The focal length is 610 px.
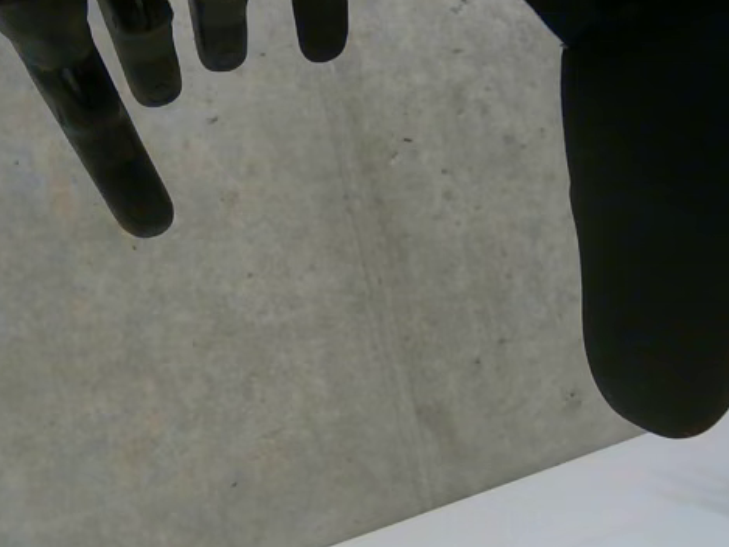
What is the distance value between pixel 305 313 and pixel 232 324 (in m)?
0.080

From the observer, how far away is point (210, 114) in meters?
0.651

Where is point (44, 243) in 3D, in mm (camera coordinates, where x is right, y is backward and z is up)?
(-325, -606, 31)

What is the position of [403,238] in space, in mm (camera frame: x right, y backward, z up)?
(44, -706, 40)

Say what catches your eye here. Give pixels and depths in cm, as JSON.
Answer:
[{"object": "concrete wall", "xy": [235, 384], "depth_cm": 65.2}]

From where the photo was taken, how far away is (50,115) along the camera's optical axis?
609 millimetres

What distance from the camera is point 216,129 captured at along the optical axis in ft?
2.142

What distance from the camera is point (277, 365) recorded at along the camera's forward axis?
0.664 metres

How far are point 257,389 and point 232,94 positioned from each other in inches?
12.63

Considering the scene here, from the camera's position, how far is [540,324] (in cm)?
74.9

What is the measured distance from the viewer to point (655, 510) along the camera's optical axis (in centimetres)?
59.2

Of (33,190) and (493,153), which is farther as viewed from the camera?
(493,153)

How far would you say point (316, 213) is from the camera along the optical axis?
0.679 m

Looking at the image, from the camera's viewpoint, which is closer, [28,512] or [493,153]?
[28,512]

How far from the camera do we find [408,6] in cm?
71.3

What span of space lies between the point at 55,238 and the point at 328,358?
312mm

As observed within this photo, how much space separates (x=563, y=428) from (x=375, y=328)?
273 millimetres
